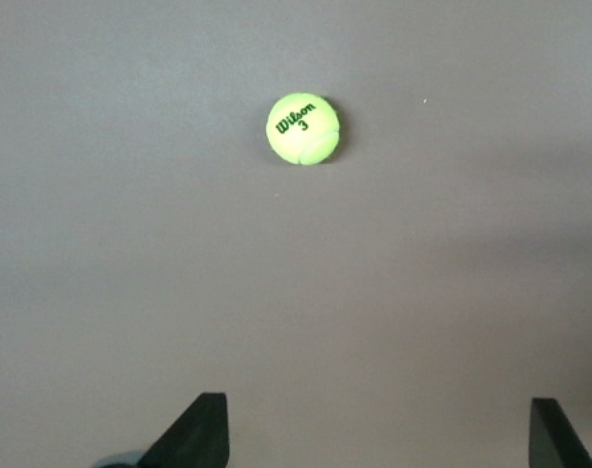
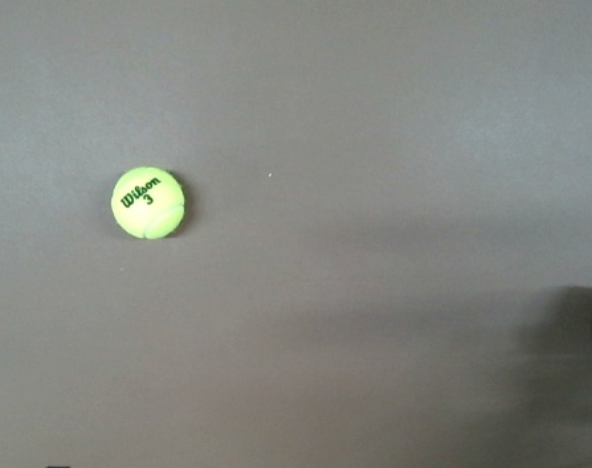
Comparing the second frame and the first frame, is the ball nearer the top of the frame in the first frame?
yes
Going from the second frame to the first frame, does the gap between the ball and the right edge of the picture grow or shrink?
shrink
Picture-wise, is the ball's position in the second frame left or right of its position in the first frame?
left
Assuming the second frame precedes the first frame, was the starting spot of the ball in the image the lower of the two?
yes
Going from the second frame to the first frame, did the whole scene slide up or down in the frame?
up
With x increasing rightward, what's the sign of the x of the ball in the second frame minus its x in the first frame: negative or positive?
negative
